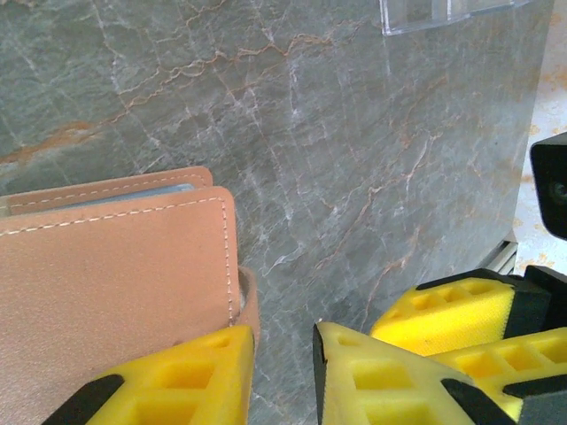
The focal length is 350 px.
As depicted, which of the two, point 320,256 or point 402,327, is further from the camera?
point 320,256

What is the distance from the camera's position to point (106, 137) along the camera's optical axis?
101 mm

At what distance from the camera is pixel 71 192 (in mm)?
97

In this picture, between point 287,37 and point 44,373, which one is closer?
point 44,373

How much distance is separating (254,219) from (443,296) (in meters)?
0.092

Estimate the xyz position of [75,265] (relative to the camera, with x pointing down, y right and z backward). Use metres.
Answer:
(0.011, -0.044, -0.075)

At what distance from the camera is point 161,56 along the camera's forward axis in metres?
0.107

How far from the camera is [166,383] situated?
0.235ft

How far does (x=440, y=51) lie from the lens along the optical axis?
23.6 centimetres

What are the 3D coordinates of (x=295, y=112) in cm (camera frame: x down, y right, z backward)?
(-4.4, 0.7, -15.2)

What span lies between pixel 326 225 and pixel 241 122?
0.252 feet

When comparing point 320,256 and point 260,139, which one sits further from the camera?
point 320,256

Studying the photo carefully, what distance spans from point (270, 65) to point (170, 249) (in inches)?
3.43

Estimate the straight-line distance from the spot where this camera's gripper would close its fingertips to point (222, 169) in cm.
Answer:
6.8

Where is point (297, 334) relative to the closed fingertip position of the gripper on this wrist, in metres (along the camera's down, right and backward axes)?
(0.030, 0.008, -0.093)

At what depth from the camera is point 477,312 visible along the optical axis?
0.144 metres

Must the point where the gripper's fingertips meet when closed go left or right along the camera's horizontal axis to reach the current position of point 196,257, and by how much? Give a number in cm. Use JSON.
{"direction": "left", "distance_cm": 2.3}

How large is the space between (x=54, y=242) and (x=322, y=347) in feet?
0.202

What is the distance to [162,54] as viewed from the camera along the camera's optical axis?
0.107m

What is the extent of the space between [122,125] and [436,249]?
28.0 centimetres

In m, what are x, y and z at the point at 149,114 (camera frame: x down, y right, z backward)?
(-0.031, -0.041, -0.108)

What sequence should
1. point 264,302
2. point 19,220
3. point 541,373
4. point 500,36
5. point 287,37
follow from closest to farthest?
point 19,220 → point 541,373 → point 287,37 → point 264,302 → point 500,36

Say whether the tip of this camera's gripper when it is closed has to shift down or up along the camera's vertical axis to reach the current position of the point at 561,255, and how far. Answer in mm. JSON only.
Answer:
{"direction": "down", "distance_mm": 29}

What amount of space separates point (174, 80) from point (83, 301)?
7.2 centimetres

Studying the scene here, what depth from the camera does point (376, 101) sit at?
19.3cm

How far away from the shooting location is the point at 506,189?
0.433 m

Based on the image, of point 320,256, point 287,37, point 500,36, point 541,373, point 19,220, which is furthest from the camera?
point 500,36
